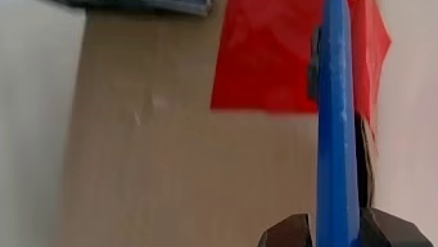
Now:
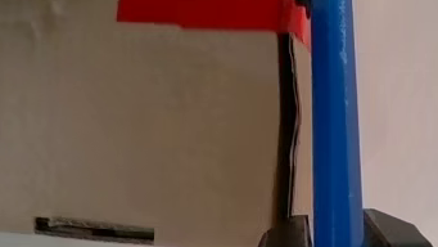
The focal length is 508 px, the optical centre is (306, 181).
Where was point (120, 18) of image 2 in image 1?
[213, 105]
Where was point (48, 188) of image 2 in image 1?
out of view
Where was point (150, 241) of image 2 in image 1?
out of view
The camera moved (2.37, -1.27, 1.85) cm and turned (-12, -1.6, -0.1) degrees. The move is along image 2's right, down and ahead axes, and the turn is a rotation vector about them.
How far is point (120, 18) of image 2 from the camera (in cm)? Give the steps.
Same point in image 1: (213, 105)
Lens distortion: small
Corrected for the turn = (213, 105) rotated by (12, 1.6, 0.1) degrees = (223, -9)
Parallax in x = 223 - 120 = 103 px
Pixels from centre = 223 - 306 = -83 px
Depth = (focal length · move right - pixels from centre · move ahead) / parallax = (508 · 2.37 - (-83) · 1.85) / 103 = (1203.96 - (-153.55)) / 103 = 1357.51 / 103 = 13.2 cm
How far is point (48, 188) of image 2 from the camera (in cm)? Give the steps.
Same point in image 1: out of view, so can't triangulate
Estimated depth ≈ 13.4 cm
